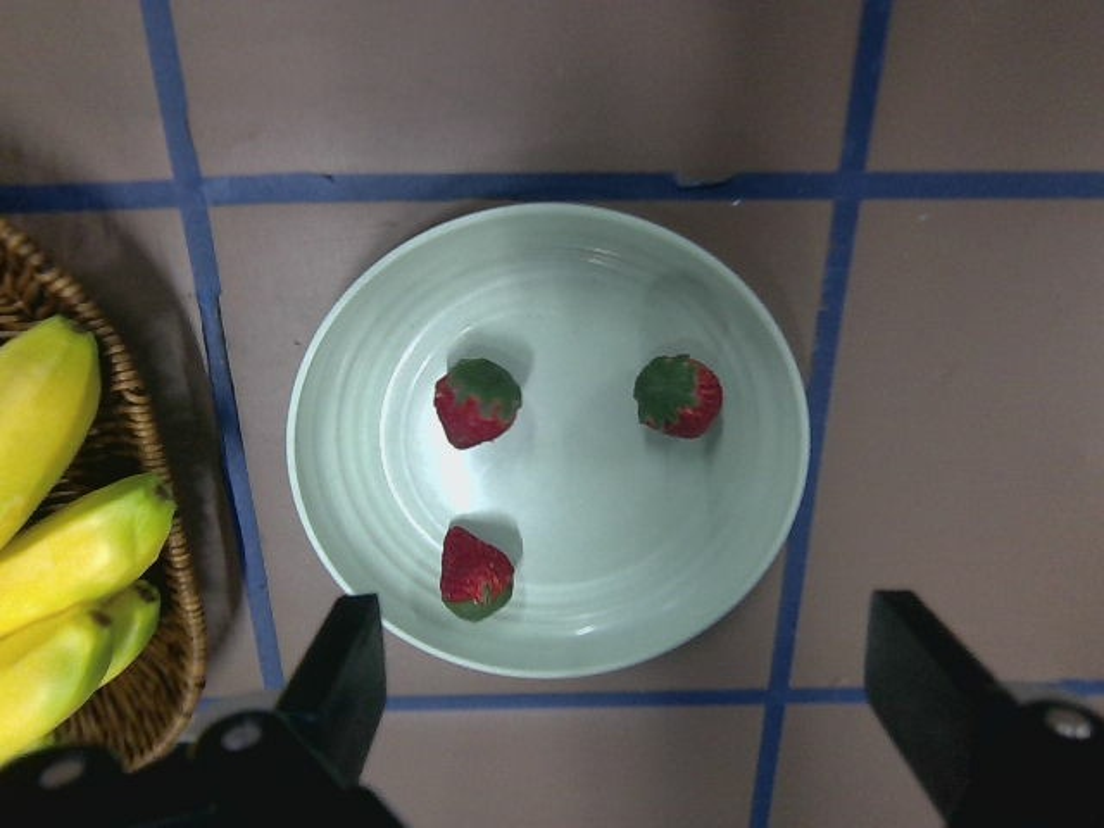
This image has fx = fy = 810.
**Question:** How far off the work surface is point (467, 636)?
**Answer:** 0.7 in

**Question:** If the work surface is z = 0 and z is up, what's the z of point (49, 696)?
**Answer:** 3.1 in

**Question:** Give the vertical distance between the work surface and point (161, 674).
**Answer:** 0.9 in

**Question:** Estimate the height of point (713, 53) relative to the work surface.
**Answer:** 0.0 in

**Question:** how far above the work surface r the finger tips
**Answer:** 6.7 in

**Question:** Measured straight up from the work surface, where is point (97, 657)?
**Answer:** 2.9 in

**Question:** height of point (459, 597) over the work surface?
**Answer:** 1.2 in

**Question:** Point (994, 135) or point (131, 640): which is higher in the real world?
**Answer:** Point (131, 640)

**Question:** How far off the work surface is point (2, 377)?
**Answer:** 2.4 in

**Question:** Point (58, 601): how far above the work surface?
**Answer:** 2.6 in

